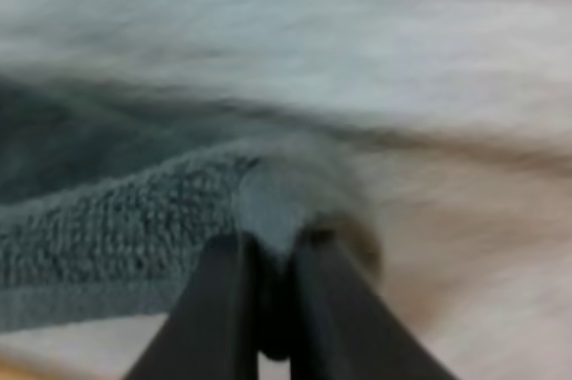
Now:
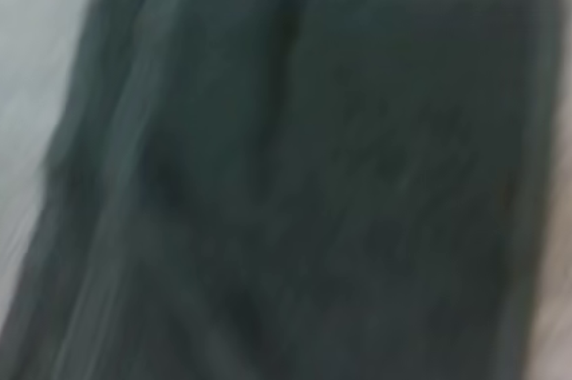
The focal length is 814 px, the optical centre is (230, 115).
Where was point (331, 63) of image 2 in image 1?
out of view
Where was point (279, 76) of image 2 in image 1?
out of view
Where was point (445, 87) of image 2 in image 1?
out of view
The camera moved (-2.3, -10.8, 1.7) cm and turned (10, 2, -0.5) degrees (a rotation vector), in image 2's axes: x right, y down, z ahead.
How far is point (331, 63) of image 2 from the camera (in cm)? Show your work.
Same point in image 1: out of view, so can't triangulate
Estimated depth ≈ 41.5 cm
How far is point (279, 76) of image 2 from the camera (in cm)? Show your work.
Same point in image 1: out of view, so can't triangulate
Estimated depth ≈ 42.6 cm
